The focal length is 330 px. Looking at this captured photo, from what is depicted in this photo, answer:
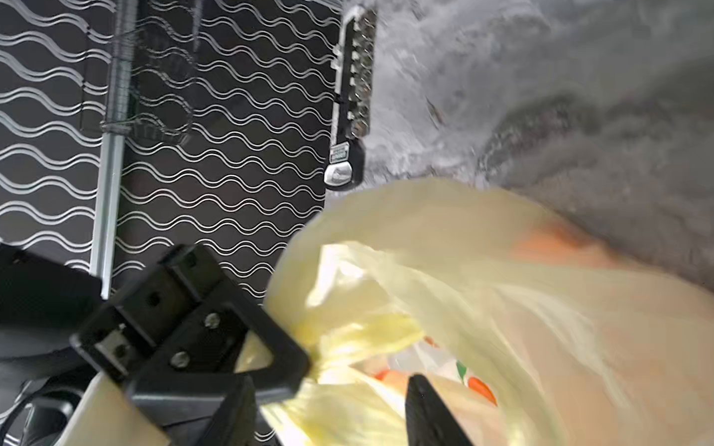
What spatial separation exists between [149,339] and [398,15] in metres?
0.55

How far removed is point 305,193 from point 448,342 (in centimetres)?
65.1

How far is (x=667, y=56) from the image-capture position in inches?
10.32

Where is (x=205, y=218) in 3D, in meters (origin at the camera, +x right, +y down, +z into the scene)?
(-0.297, -0.009, 0.633)

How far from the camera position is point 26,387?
202 millimetres

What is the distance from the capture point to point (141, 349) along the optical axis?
6.28 inches

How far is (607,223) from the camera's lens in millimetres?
288

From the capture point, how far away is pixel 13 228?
1.533 ft

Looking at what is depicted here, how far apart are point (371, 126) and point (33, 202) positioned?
54.8cm

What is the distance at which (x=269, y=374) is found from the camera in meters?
0.13

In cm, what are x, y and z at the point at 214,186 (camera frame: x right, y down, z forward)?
(-28.3, -6.7, 63.6)

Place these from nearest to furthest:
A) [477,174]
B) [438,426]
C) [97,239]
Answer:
[438,426] → [477,174] → [97,239]

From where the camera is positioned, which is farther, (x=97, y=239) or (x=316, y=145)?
(x=316, y=145)

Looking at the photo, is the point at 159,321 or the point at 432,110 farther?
the point at 432,110

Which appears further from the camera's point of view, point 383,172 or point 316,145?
point 316,145

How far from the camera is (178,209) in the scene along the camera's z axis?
0.60 metres

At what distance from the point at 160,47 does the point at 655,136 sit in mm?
694

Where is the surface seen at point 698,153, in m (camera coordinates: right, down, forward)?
(0.235, -0.046, 0.247)

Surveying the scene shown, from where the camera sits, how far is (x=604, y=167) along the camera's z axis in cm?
29.2

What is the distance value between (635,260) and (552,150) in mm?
109

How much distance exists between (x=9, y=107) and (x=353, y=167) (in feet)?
1.75

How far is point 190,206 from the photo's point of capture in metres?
0.61

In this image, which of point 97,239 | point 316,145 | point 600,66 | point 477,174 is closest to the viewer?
point 600,66
